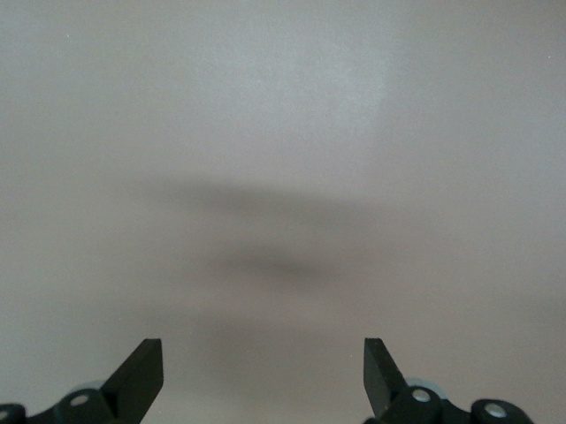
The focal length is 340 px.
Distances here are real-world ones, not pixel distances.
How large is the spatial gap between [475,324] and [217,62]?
494mm

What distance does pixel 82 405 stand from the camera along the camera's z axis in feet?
0.331

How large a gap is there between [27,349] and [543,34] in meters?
0.799

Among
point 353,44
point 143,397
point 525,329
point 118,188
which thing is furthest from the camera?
point 525,329

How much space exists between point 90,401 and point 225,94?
37.4 centimetres

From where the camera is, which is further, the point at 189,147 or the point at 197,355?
the point at 197,355

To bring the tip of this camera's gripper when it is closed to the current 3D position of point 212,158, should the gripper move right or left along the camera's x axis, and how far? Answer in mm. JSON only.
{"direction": "left", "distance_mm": 82}

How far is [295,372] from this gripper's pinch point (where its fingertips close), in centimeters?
38.3

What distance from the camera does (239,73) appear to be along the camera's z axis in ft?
1.345

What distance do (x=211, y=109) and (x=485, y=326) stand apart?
1.573 feet

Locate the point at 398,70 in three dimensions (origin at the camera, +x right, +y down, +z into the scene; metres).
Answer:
(0.135, -0.174, 0.407)

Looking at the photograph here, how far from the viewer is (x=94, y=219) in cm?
45.3

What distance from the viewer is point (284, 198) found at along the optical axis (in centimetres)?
44.4

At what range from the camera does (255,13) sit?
39.4cm

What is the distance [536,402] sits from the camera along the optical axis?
514 millimetres

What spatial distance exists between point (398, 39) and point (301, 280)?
324 mm

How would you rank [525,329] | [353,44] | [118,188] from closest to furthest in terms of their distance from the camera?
1. [353,44]
2. [118,188]
3. [525,329]

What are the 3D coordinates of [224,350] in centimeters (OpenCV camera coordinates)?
(-9.0, 19.6, 49.8)

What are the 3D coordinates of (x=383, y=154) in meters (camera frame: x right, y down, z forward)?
(0.123, -0.078, 0.431)

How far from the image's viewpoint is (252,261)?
46.5 centimetres

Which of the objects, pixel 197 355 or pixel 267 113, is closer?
pixel 267 113

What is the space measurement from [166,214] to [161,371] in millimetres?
326

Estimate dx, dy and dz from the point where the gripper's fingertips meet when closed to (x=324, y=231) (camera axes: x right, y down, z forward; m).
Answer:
(0.061, -0.041, 0.290)

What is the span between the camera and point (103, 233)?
45.8cm

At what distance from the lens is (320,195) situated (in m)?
0.444

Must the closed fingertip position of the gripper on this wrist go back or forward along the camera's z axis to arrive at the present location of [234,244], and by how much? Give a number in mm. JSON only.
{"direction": "forward", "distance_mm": 295}

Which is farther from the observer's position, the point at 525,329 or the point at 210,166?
the point at 525,329
